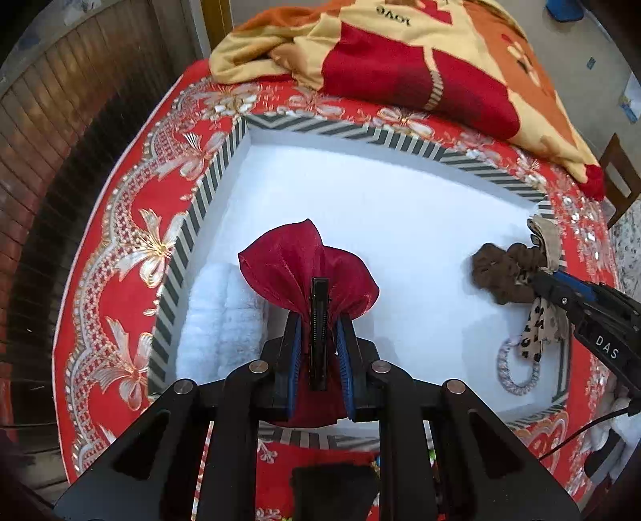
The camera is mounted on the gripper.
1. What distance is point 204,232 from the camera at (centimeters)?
About 16.5 centimeters.
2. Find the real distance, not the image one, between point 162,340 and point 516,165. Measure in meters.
~0.429 meters
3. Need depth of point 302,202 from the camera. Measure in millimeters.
It's roughly 191 millimeters from the lens.
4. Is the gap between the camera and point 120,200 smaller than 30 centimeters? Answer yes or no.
yes
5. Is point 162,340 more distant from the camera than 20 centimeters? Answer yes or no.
no
